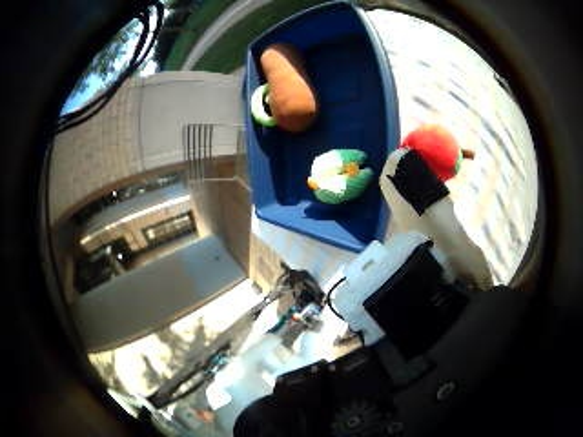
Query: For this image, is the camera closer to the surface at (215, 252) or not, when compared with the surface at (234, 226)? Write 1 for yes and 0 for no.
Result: 0
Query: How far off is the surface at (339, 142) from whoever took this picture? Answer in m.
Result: Approximately 0.22 meters
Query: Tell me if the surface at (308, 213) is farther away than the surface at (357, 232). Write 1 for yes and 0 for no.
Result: 1
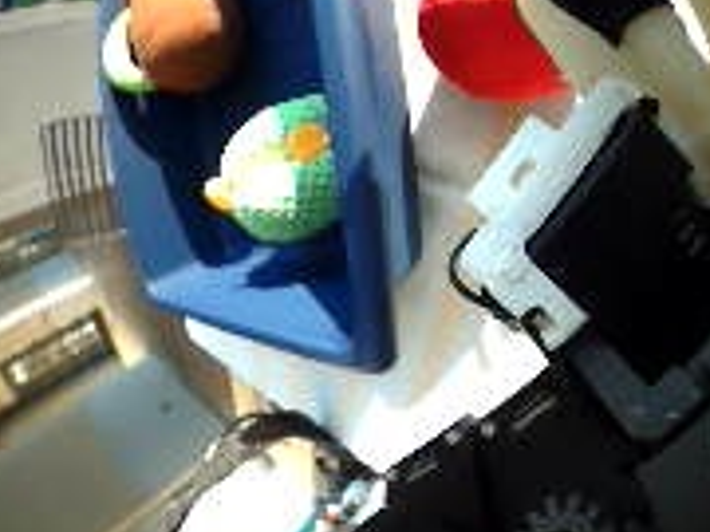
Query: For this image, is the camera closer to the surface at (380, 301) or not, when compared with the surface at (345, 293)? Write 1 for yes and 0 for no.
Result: 1
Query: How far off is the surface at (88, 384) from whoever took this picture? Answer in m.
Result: Approximately 2.82 meters
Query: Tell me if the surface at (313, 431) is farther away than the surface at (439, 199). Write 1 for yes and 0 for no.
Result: 1
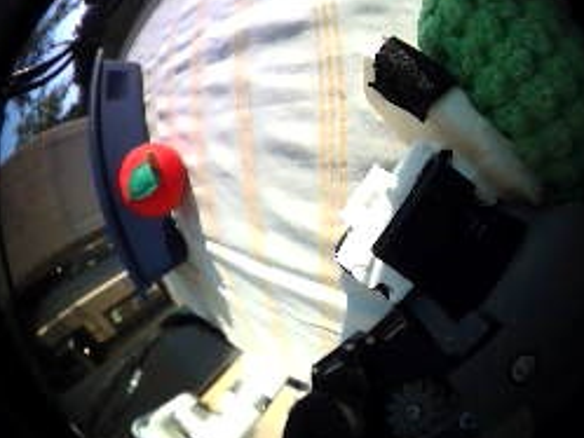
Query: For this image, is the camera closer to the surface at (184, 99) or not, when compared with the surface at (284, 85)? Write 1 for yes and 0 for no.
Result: 0
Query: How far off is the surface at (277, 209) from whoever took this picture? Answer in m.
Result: Approximately 0.13 meters
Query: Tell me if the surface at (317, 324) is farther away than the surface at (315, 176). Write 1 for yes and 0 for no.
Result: 1
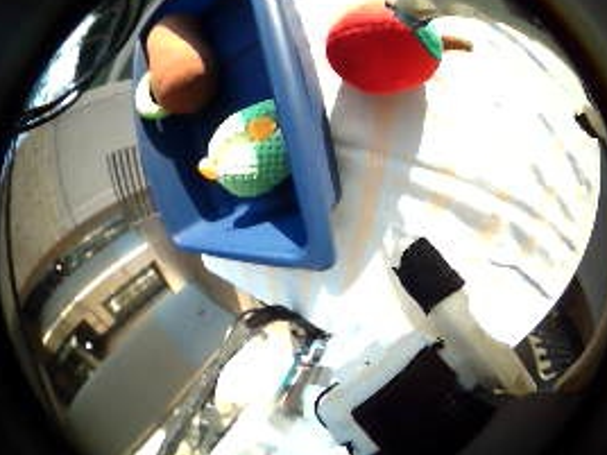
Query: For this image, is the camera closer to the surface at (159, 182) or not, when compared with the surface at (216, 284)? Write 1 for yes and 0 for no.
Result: 1
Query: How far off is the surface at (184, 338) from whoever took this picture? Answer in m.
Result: Approximately 2.52 meters
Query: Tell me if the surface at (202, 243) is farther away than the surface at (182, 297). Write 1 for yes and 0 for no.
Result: 0
